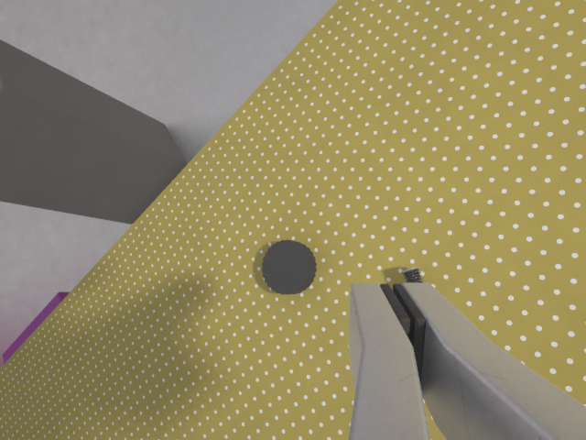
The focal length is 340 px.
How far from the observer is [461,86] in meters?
0.234

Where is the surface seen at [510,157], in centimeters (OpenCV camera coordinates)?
(13.5, -3.9, 21.3)

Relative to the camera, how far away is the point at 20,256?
2.128 m

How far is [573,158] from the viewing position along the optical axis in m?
0.198

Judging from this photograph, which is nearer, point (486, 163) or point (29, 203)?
point (486, 163)

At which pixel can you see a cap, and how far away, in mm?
[288,267], 258 mm

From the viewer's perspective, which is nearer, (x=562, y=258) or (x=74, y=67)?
(x=562, y=258)

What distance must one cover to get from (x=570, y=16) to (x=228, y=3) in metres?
1.735

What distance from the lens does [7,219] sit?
228.5cm

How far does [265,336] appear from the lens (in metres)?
0.272

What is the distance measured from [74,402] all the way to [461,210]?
1.394ft

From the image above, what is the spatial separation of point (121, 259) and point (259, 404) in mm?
216

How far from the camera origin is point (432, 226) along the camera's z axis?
0.747 ft

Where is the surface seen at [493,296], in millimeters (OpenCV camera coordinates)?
(120, 46, 205)

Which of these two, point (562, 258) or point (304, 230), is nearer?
point (562, 258)

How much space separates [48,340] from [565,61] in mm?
553

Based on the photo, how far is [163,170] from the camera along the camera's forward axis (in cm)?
151.4

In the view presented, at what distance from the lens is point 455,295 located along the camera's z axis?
0.215 m
